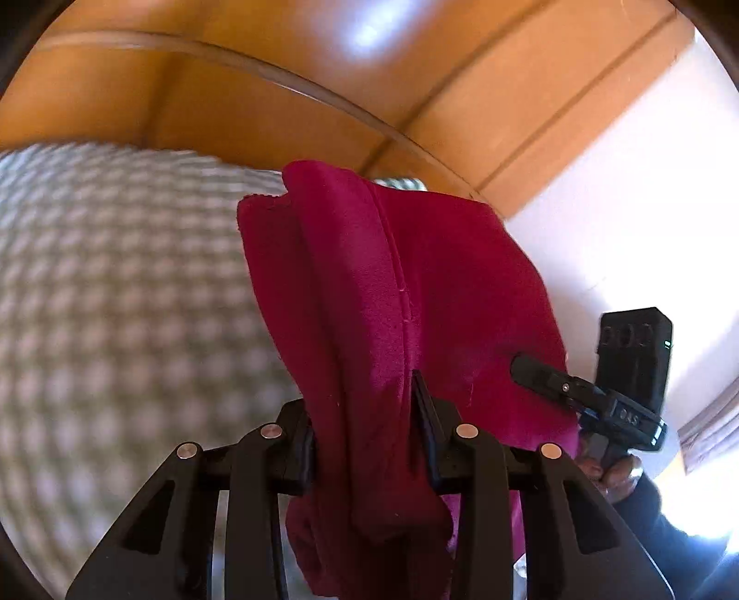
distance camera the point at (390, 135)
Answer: Around 46.2 cm.
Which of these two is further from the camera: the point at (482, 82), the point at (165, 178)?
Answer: The point at (482, 82).
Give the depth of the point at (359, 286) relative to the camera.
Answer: Around 9.5 cm.
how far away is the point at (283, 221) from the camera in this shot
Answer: Around 10.9 cm.
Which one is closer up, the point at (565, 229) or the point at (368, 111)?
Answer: The point at (368, 111).
